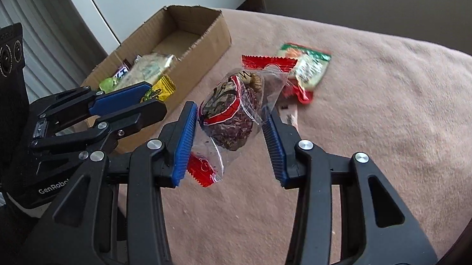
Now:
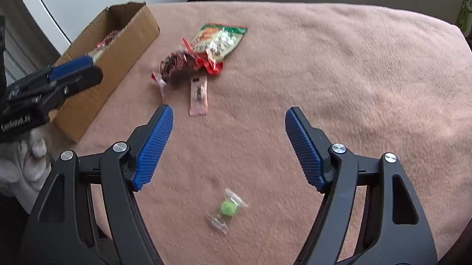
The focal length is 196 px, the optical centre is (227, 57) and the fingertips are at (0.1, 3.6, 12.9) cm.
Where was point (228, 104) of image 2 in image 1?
[319, 136]
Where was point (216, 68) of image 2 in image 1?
[306, 97]
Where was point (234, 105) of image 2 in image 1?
[325, 137]
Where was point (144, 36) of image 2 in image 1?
[217, 48]
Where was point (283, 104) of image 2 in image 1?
[369, 140]
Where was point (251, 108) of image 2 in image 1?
[340, 141]
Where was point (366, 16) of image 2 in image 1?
[430, 55]
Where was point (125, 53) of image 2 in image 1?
[197, 65]
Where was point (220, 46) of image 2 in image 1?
[308, 72]
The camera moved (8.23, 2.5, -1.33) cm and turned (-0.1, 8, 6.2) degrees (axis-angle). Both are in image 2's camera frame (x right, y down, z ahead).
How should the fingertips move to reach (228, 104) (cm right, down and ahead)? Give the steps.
In image 1: (319, 136)
Lens distortion: too large to triangulate
Depth ≈ 21.3 cm
Right of the camera = (x - centre x) × depth / focal length = (228 - 227) × 21.3 / 196 = 0.1 cm
Down from the camera = (y - centre y) × depth / focal length = (104 - 57) × 21.3 / 196 = 5.1 cm
From the fingertips = (right, down, depth) - fingertips = (0.1, 5.1, 21.3) - (0.1, 3.6, 12.9) = (0.0, 1.5, 8.4) cm
If I closed now, would that point be between the fingertips? no
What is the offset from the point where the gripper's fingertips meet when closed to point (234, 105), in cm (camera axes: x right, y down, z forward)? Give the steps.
In image 1: (325, 137)
Lens distortion: too large to triangulate
Depth ≈ 21.1 cm
Right of the camera = (x - centre x) × depth / focal length = (234 - 227) × 21.1 / 196 = 0.8 cm
Down from the camera = (y - centre y) × depth / focal length = (105 - 57) × 21.1 / 196 = 5.2 cm
From the fingertips = (right, down, depth) - fingertips = (0.8, 5.2, 21.1) - (0.1, 3.6, 12.9) = (0.7, 1.6, 8.2) cm
If I closed now, would that point be between the fingertips? no
